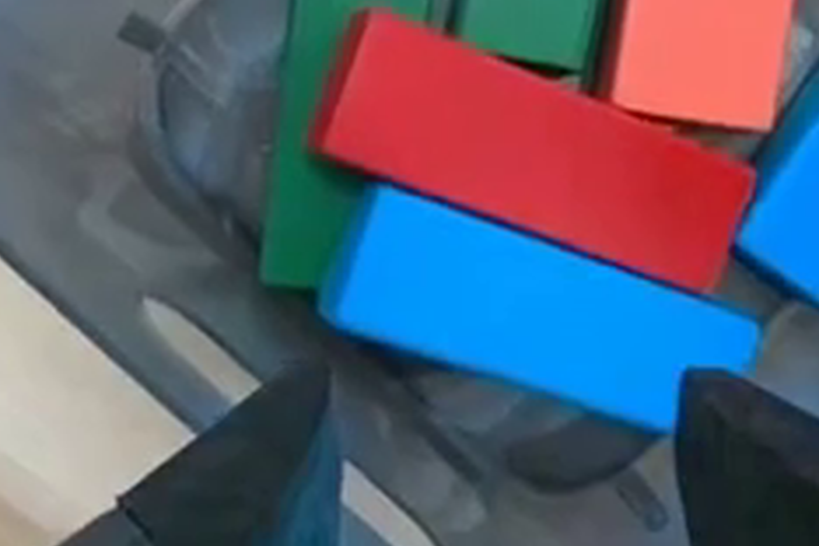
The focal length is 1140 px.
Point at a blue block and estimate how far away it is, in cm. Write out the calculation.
Pixel: (449, 285)
Endpoints: (516, 382), (564, 250)
Size in the image = √((564 - 516)² + (382 - 250)²) = 140 px
Actual size ≈ 2.3 cm
Depth = focal length · actual size / size in the image = 1140 · 2.3 / 140 = 18.7 cm
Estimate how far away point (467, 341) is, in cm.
18.8
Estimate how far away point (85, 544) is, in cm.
7.1
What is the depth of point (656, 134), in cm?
19.3
